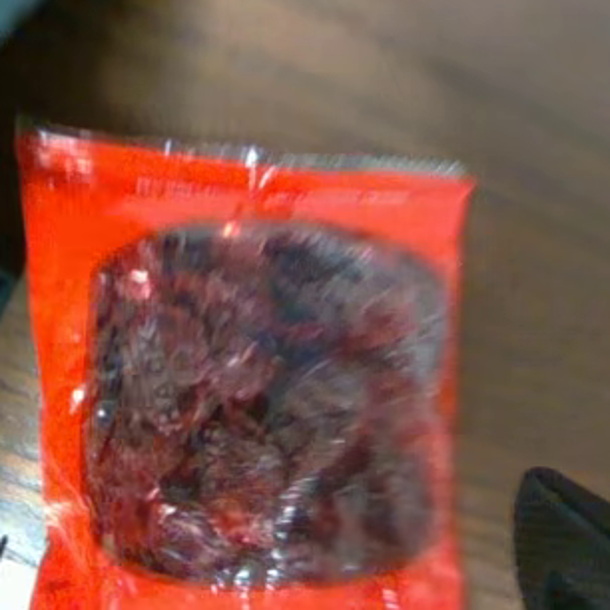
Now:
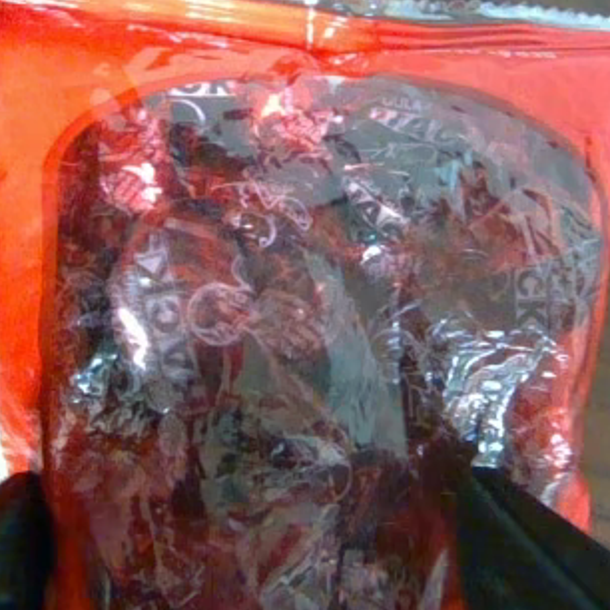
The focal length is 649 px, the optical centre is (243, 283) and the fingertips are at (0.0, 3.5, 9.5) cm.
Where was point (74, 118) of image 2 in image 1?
[104, 247]
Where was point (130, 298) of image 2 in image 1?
[134, 356]
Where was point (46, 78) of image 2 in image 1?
[88, 222]
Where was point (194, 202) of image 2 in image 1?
[174, 294]
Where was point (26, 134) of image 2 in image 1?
[74, 256]
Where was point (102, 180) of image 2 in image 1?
[124, 285]
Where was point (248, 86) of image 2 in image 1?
[212, 221]
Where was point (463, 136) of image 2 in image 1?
[350, 251]
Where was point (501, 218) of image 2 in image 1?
[376, 305]
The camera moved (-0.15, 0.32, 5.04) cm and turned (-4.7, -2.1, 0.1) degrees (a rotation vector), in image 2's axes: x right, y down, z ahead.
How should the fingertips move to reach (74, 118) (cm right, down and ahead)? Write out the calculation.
Same point in image 1: (104, 247)
Lens distortion: small
With the camera's turn undone = (104, 247) rotated by (4.7, 2.1, -0.1) degrees = (128, 194)
Shift in y = 194 - 118 = 76 px
Pixels from centre = 194 - 283 = -89 px
Depth = (focal length * move down - pixels from centre * move ahead) / shift = (649 * 0.32 - (-89) * 5.04) / 76 = (207.68 - (-448.56)) / 76 = 656.24 / 76 = 8.6 cm
Right of the camera = (x - centre x) * depth / focal length = (74 - 243) * 8.6 / 649 = -2.2 cm
Down from the camera = (y - centre y) * depth / focal length = (118 - 283) * 8.6 / 649 = -2.2 cm
Offset = (right, down, depth) - fingertips = (-2.2, -2.2, 8.6) - (0.0, 3.5, 9.5) = (-2.2, -5.7, -0.9) cm
Between the fingers? no
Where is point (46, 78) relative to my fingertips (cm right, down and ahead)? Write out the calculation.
Same point in image 1: (88, 222)
Lens distortion: small
With the camera's turn undone = (88, 222) rotated by (4.7, 2.1, -0.1) degrees = (111, 169)
Shift in y = 169 - 78 = 91 px
Pixels from centre = 169 - 283 = -114 px
Depth = (focal length * move down - pixels from centre * move ahead) / shift = (649 * 0.32 - (-114) * 5.04) / 91 = (207.68 - (-574.56)) / 91 = 782.24 / 91 = 8.6 cm
Right of the camera = (x - centre x) * depth / focal length = (46 - 243) * 8.6 / 649 = -2.6 cm
Down from the camera = (y - centre y) * depth / focal length = (78 - 283) * 8.6 / 649 = -2.7 cm
Offset = (right, down, depth) - fingertips = (-2.6, -2.7, 8.6) - (0.0, 3.5, 9.5) = (-2.6, -6.2, -0.9) cm
Between the fingers? no
